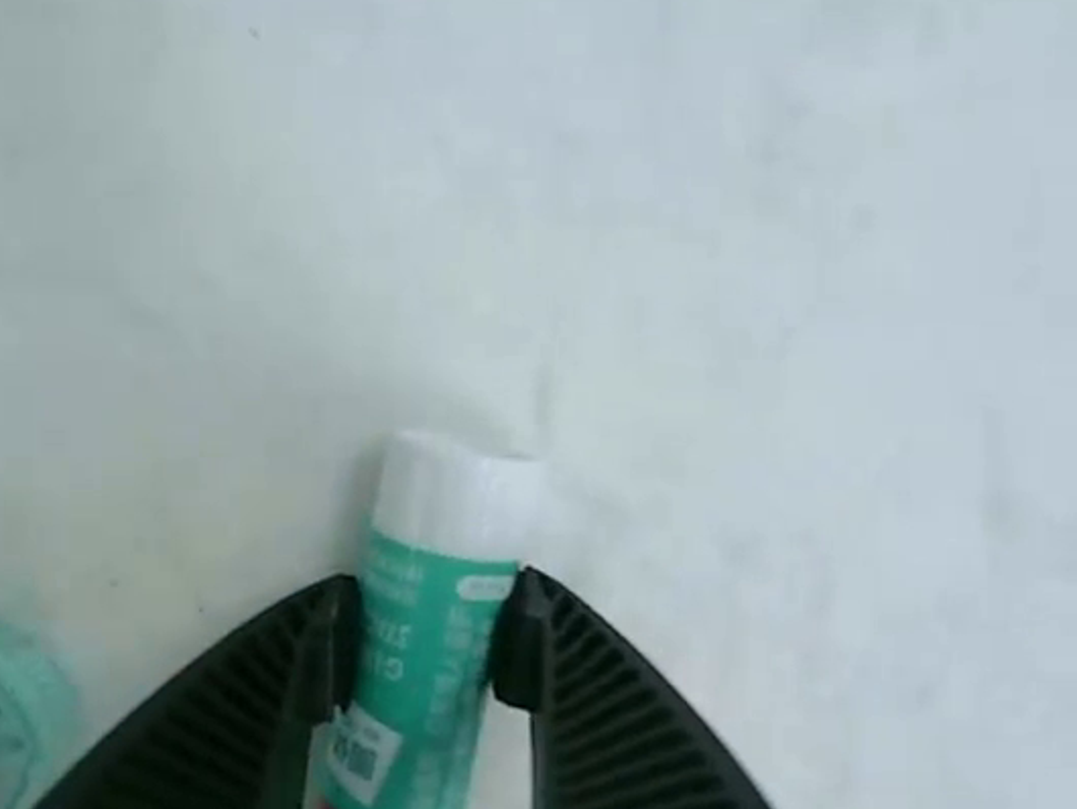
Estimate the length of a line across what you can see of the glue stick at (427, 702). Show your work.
True size ≈ 1.9 cm
Opposite edges: (356, 686), (482, 715)
Size in the image = √((482 − 356)² + (715 − 686)²) = 129 px
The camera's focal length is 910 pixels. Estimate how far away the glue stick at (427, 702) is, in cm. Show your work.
Depth = focal length × true size ÷ size in the image = 910 × 1.9 ÷ 129 = 13.4 cm
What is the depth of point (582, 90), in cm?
13.6
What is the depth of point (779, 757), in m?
0.152
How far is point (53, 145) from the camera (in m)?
0.136
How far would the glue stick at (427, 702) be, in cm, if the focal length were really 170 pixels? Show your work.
Depth = focal length × true size ÷ size in the image = 170 × 1.9 ÷ 129 = 2.5 cm
